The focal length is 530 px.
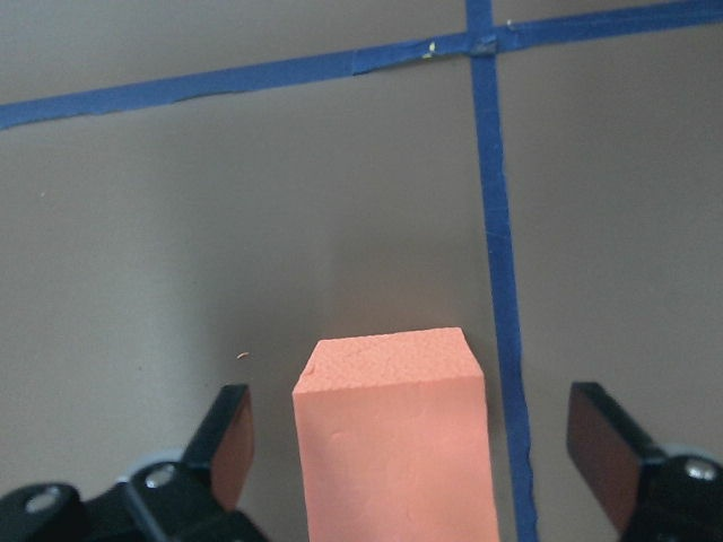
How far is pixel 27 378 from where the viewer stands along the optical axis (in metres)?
0.227

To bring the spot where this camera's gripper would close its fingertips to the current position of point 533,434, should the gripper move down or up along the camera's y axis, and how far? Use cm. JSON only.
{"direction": "down", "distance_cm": 3.0}

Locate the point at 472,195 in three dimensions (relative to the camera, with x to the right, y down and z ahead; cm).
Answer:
(4.0, -2.9, 20.9)

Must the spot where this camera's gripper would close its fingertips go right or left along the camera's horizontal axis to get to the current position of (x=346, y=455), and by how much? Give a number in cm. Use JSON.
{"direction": "left", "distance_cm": 1.9}

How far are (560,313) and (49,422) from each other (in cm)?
22.3

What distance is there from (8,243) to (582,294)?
0.776ft

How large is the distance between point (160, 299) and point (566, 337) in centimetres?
16.7

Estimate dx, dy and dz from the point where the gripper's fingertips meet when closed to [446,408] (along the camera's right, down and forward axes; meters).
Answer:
(0.012, 0.003, 0.001)

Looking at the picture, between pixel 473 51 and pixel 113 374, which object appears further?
pixel 113 374

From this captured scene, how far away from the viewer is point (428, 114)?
0.205m

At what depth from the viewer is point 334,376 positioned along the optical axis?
0.172 m

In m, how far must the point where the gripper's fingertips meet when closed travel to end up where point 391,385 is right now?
0.006

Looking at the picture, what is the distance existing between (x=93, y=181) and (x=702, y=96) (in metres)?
0.241

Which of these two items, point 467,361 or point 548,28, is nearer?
point 467,361

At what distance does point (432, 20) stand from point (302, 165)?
7.4 centimetres

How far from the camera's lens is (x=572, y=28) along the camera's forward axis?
198 millimetres

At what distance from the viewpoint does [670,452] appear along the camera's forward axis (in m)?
0.219

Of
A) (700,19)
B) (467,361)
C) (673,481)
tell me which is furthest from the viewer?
(700,19)

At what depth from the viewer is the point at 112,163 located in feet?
0.697

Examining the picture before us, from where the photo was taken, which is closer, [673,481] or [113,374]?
[673,481]

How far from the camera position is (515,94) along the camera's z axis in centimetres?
20.3

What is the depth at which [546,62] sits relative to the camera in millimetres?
201

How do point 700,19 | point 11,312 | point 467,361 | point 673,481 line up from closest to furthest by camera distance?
point 673,481 → point 467,361 → point 700,19 → point 11,312

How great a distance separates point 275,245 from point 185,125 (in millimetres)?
59

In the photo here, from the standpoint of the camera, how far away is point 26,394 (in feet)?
0.747

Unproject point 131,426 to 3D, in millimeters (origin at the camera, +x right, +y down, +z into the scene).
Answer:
(-103, 68, 228)

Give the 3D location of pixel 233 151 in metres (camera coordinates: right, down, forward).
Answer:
(-0.055, -0.047, 0.210)
